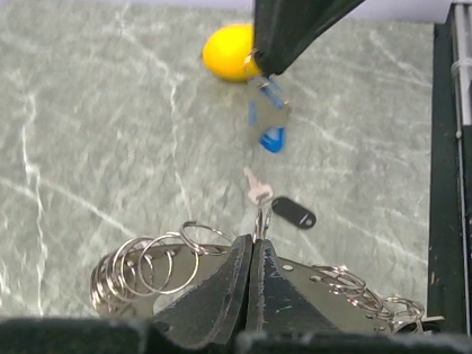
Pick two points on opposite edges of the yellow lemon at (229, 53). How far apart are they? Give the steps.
Real size ≈ 6.6 cm
Opposite edges: (225, 27), (234, 80)
Size in pixels = √((234 - 225)² + (80 - 27)²) = 54 px
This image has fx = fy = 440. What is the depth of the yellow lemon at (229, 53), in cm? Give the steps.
Depth = focal length · real size / size in pixels = 440 · 6.6 / 54 = 53.8 cm
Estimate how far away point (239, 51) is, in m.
0.532
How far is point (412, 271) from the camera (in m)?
0.385
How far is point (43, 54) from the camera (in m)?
0.640
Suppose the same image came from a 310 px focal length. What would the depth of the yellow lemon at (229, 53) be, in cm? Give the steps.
Depth = focal length · real size / size in pixels = 310 · 6.6 / 54 = 37.9 cm
